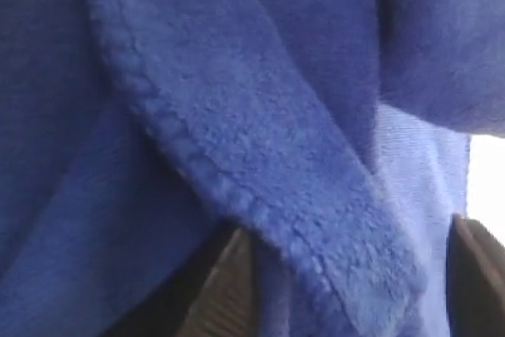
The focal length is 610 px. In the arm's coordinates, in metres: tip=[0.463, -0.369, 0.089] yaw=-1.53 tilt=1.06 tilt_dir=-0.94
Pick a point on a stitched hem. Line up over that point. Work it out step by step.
Stitched hem: pixel (318, 257)
Where the gripper would land: (335, 261)
Gap right in the picture ≈ -0.005 m
Gap up in the picture ≈ 0.001 m
Picture right, in the arm's axes = (cos(yaw), sin(yaw)) = (cos(-1.53), sin(-1.53)) = (0.041, -0.999)
Picture up, in the arm's axes = (-sin(yaw), cos(yaw)) = (0.999, 0.041)
Move = gap right × picture right + gap up × picture up = -0.005 × (0.041, -0.999) + 0.001 × (0.999, 0.041) = (0.001, 0.005) m
Target = tip + move = (0.463, -0.369) + (0.001, 0.005) = (0.464, -0.364) m
Distance to move = √(0.001² + 0.005²) = 0.005 m
Already lined up (within 0.02 m)? 0.005 < 0.02, so yes
